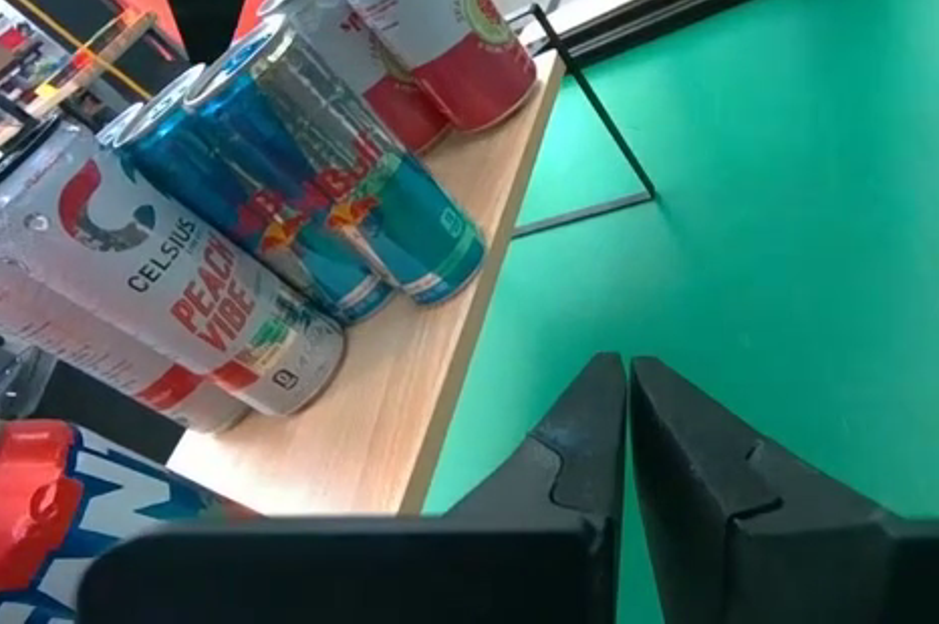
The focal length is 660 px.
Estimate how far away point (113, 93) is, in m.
3.704
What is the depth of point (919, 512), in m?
0.289
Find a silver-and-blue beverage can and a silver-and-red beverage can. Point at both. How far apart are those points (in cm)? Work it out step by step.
Silver-and-blue beverage can: pixel (293, 131), depth ≈ 24.9 cm
Silver-and-red beverage can: pixel (61, 212), depth ≈ 23.6 cm
Gap in the image plane ≈ 8.6 cm
Depth gap = 24.9 - 23.6 = 1.3 cm
Straight-line distance = √(gap in the image plane² + depth gap²) = √(8.6² + 1.3²) = 8.7 cm
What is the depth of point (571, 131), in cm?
65.4
